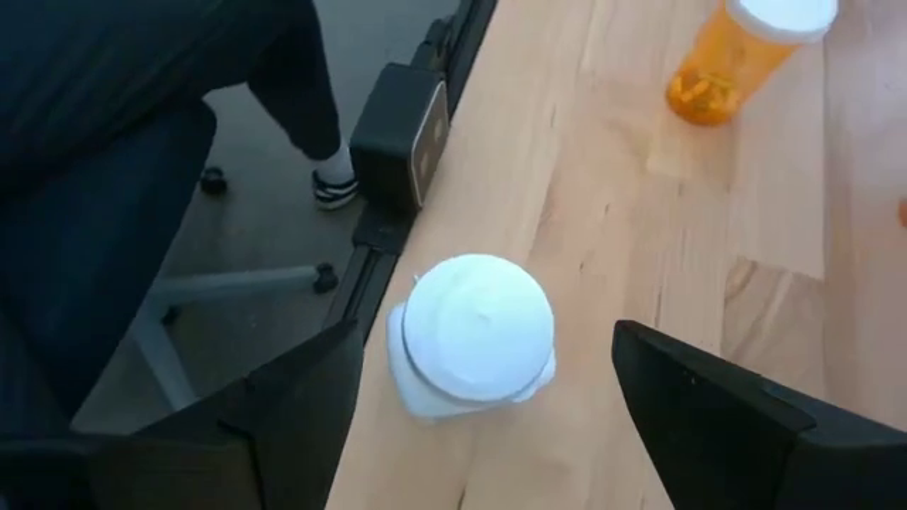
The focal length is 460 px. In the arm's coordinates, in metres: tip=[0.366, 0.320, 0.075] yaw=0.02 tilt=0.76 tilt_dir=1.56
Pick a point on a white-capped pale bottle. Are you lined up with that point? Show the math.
White-capped pale bottle: at (475, 333)
Where the gripper would land, going straight down: (493, 335)
Gap right in the picture ≈ -0.004 m
Gap up in the picture ≈ 0.001 m
Picture right, in the arm's axes = (cos(yaw), sin(yaw)) = (cos(0.02), sin(0.02)) = (1.000, 0.020)
Picture up, in the arm's axes = (-sin(yaw), cos(yaw)) = (-0.020, 1.000)
Move = gap right · picture right + gap up · picture up = -0.004 · (1.000, 0.020) + 0.001 · (-0.020, 1.000) = (-0.004, 0.001) m
Target = tip + move = (0.366, 0.320) + (-0.004, 0.001) = (0.362, 0.321) m
Length of the move = √((-0.004)² + 0.001²) = 0.004 m
Lined up (within 0.02 m)? 0.004 < 0.02, so yes
